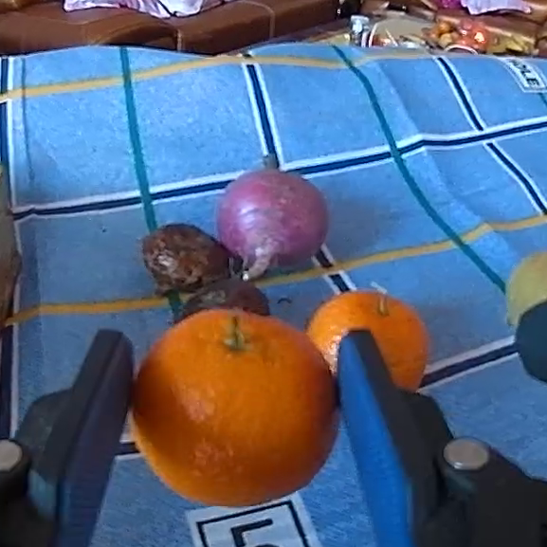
[request] Suppose someone pokes the blue checked cloth @ (441, 157) so it slides left in the picture; does it go away from the centre or toward the centre of the frame?
[reply] toward the centre
[request] Would the blue checked cloth @ (441, 157) mostly fit inside a crop of the image's right half?
[reply] yes
